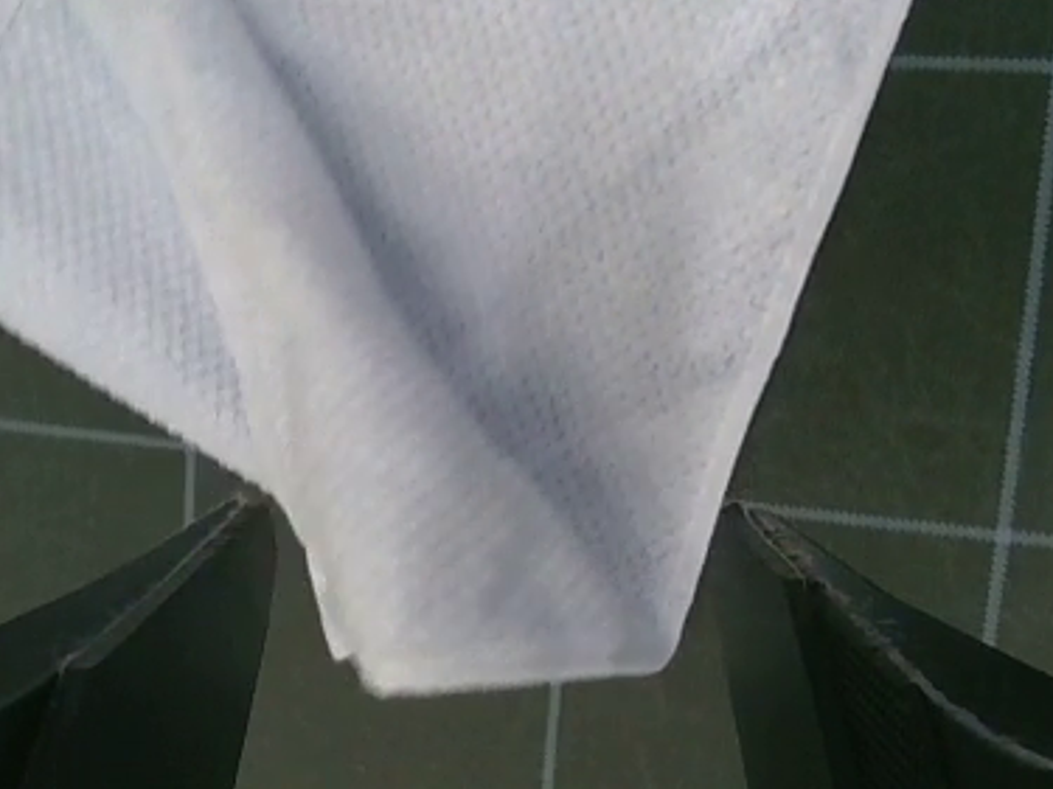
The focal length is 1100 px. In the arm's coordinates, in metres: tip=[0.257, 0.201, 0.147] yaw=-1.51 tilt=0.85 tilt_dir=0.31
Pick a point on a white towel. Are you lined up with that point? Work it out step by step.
White towel: pixel (397, 119)
Going straight down, the gripper lands at: (641, 440)
Error right in the picture ~ -0.064 m
Error up in the picture ~ 0.082 m
Picture right, in the arm's axes = (cos(yaw), sin(yaw)) = (cos(-1.51), sin(-1.51)) = (0.061, -0.998)
Picture up, in the arm's axes = (-sin(yaw), cos(yaw)) = (0.998, 0.061)
Move = error right * picture right + error up * picture up = -0.064 * (0.061, -0.998) + 0.082 * (0.998, 0.061) = (0.078, 0.069) m
Target = tip + move = (0.257, 0.201) + (0.078, 0.069) = (0.335, 0.270) m
Distance to move = sqrt(0.078**2 + 0.069**2) = 0.104 m
Lined up (within 0.02 m)? 0.104 >= 0.02, so no
